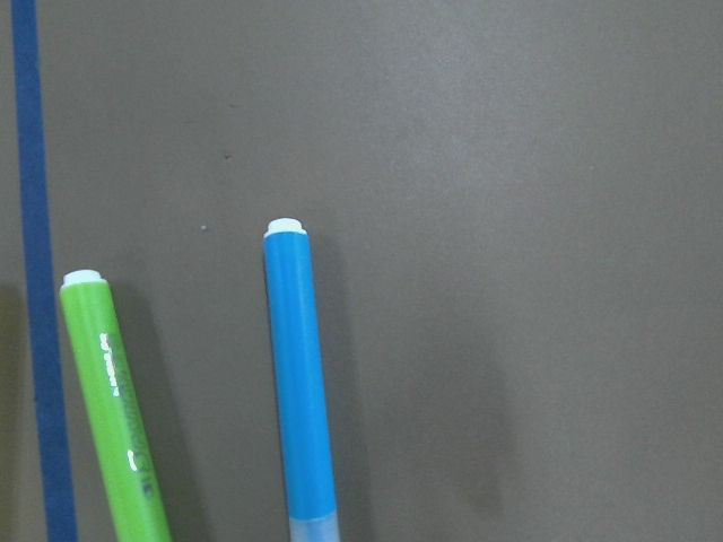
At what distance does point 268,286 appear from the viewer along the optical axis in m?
0.175

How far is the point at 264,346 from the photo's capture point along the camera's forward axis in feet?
0.600

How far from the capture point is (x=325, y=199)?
7.62 inches

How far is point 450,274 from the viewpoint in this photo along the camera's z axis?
18.7 centimetres

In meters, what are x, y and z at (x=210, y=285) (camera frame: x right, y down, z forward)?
(-0.054, 0.006, 0.188)

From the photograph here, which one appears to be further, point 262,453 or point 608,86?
point 608,86

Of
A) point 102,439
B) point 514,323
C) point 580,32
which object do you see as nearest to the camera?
point 102,439

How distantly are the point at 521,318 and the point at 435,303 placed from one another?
0.101 ft

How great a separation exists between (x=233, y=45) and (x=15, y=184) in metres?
0.099

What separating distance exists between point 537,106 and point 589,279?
6.9 cm

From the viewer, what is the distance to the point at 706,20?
0.679 feet

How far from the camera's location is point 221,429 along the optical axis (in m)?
0.178

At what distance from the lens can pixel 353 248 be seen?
189 millimetres

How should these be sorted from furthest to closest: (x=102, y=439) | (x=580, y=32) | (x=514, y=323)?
1. (x=580, y=32)
2. (x=514, y=323)
3. (x=102, y=439)

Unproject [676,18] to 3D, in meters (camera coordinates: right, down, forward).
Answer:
(0.126, -0.100, 0.207)

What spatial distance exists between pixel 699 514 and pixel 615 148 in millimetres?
130

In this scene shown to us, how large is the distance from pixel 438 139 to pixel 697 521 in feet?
0.518

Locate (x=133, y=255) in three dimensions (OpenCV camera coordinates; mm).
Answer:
(-83, -5, 190)

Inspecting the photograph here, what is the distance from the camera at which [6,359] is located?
0.183 m

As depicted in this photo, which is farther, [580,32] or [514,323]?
[580,32]

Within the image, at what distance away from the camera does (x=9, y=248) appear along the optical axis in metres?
0.192

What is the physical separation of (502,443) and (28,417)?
0.533 ft

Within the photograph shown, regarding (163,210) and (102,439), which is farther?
(163,210)
